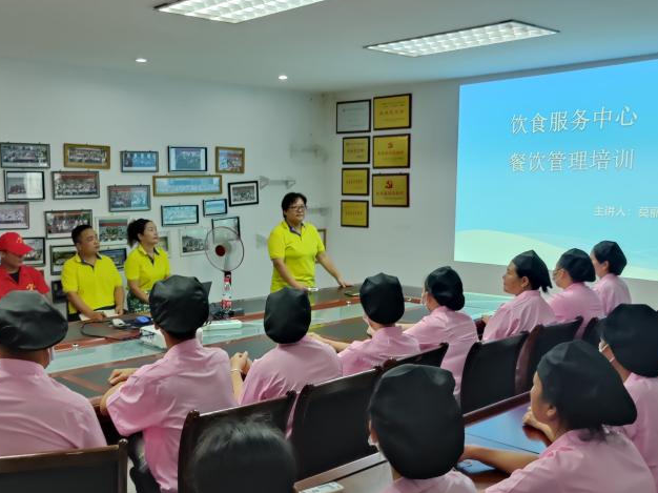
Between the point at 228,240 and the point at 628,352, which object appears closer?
the point at 628,352

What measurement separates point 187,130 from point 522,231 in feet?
11.3

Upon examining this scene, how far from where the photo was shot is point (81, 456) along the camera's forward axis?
1.85 meters

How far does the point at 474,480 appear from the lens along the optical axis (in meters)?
2.01

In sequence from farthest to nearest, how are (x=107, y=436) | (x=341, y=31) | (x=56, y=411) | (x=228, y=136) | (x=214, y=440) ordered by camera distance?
(x=228, y=136), (x=341, y=31), (x=107, y=436), (x=56, y=411), (x=214, y=440)

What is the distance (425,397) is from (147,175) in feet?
18.4

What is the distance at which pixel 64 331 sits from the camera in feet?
6.91

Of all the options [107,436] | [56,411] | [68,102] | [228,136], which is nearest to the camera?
[56,411]

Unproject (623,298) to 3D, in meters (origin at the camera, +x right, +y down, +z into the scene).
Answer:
(2.02, 0.36, 4.88)

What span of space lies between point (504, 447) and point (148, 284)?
385 cm

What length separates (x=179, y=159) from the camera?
684 cm

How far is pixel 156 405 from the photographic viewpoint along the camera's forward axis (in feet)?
7.86

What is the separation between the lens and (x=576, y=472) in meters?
1.58

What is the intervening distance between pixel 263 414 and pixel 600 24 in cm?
373

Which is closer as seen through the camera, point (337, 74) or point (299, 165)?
point (337, 74)

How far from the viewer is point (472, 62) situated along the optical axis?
6.19 meters

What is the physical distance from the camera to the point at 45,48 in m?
5.25

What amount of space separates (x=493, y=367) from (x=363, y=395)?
36.1 inches

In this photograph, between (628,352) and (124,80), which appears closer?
(628,352)

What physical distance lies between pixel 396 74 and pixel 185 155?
7.26 feet

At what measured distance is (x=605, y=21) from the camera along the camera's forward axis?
463cm

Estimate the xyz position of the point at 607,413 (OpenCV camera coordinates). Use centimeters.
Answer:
(65, 39, 165)

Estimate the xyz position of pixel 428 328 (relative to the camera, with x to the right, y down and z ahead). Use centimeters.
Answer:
(51, 43, 359)
